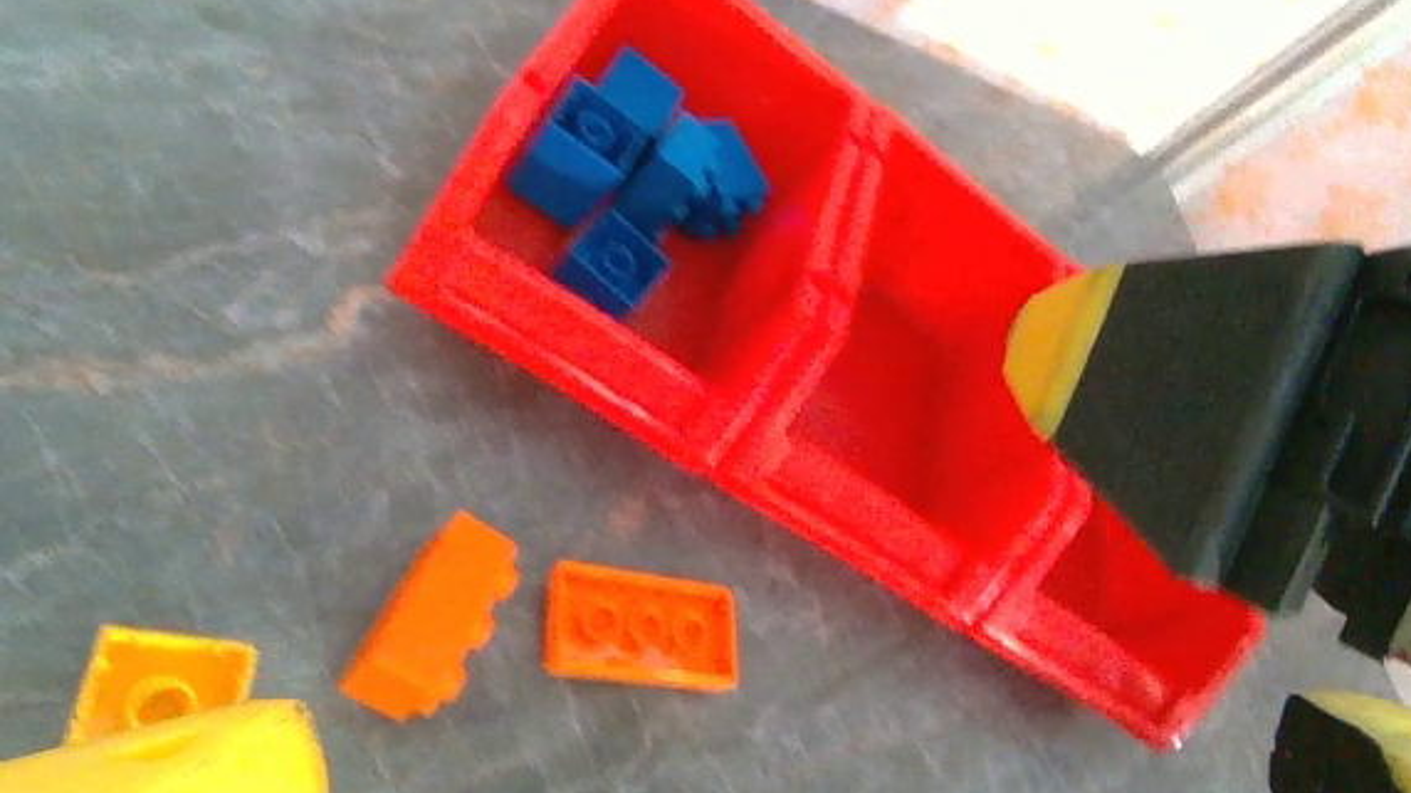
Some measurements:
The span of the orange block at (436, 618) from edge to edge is 0.025 m.
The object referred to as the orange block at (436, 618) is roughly 0.054 m long.
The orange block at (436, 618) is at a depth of 0.252 m.
